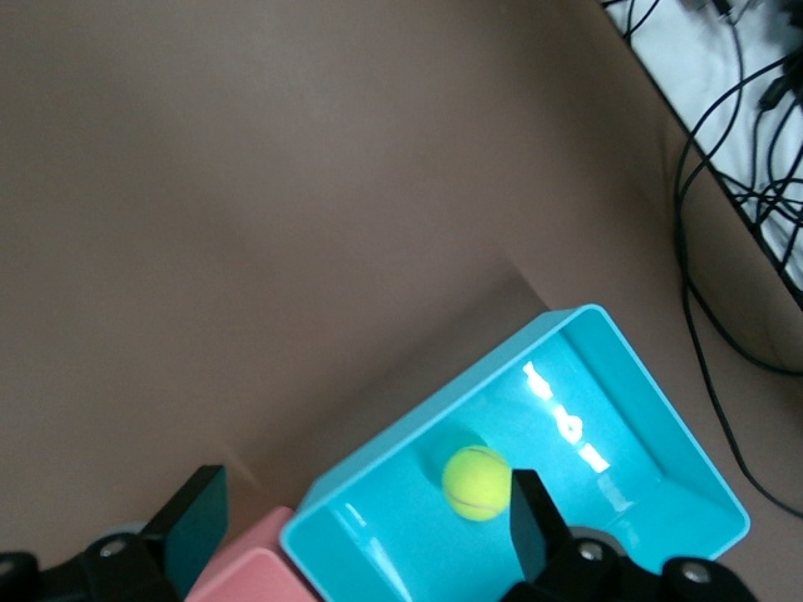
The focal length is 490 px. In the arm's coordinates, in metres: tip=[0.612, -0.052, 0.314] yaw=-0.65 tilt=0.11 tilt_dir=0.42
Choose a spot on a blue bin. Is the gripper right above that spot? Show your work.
Blue bin: at (565, 400)
Spot straight below the gripper: (374, 356)
Error right in the image: about 0.193 m
Error up in the image: about -0.049 m
Image right, in the arm's axes = (cos(yaw), sin(yaw)) = (cos(-0.65), sin(-0.65)) = (0.796, -0.605)
Image up, in the arm's axes = (-sin(yaw), cos(yaw)) = (0.605, 0.796)
Move = error right * image right + error up * image up = 0.193 * (0.796, -0.605) + (-0.049) * (0.605, 0.796) = (0.124, -0.156) m
New position = tip + move = (0.612, -0.052) + (0.124, -0.156) = (0.736, -0.208) m
Distance to move = sqrt(0.124^2 + (-0.156)^2) = 0.199 m
Lined up (within 0.02 m)? 0.199 >= 0.02, so no
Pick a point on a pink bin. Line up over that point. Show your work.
Pink bin: at (249, 571)
Spot straight below the gripper: (374, 356)
Error right in the image: about -0.103 m
Error up in the image: about -0.161 m
Image right, in the arm's axes = (cos(yaw), sin(yaw)) = (cos(-0.65), sin(-0.65)) = (0.796, -0.605)
Image up, in the arm's axes = (-sin(yaw), cos(yaw)) = (0.605, 0.796)
Move = error right * image right + error up * image up = -0.103 * (0.796, -0.605) + (-0.161) * (0.605, 0.796) = (-0.179, -0.066) m
New position = tip + move = (0.612, -0.052) + (-0.179, -0.066) = (0.433, -0.118) m
Distance to move = sqrt((-0.179)^2 + (-0.066)^2) = 0.191 m
Lined up before moving (within 0.02 m)? 0.191 >= 0.02, so no
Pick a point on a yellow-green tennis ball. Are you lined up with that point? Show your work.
Yellow-green tennis ball: at (474, 473)
Spot straight below the gripper: (374, 356)
Error right in the image: about 0.087 m
Error up in the image: about -0.097 m
Image right, in the arm's axes = (cos(yaw), sin(yaw)) = (cos(-0.65), sin(-0.65)) = (0.796, -0.605)
Image up, in the arm's axes = (-sin(yaw), cos(yaw)) = (0.605, 0.796)
Move = error right * image right + error up * image up = 0.087 * (0.796, -0.605) + (-0.097) * (0.605, 0.796) = (0.011, -0.130) m
New position = tip + move = (0.612, -0.052) + (0.011, -0.130) = (0.623, -0.182) m
Distance to move = sqrt(0.011^2 + (-0.130)^2) = 0.130 m
Lined up (within 0.02 m)? 0.130 >= 0.02, so no
